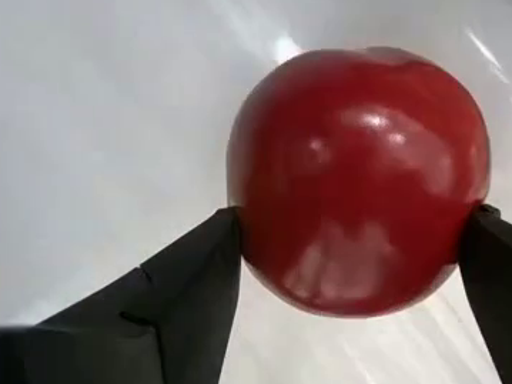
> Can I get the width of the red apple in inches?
~2.3 inches
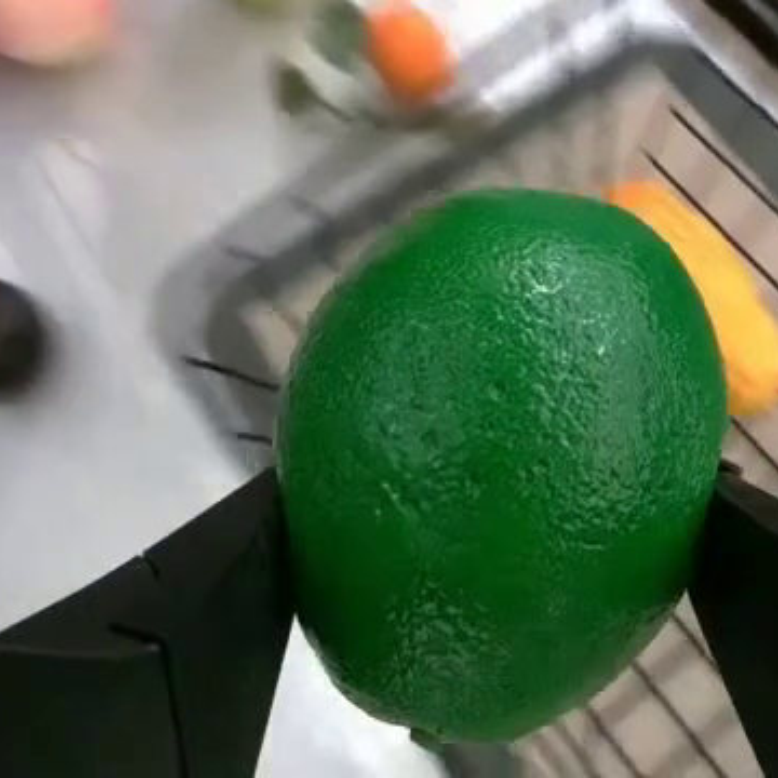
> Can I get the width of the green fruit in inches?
~2.2 inches
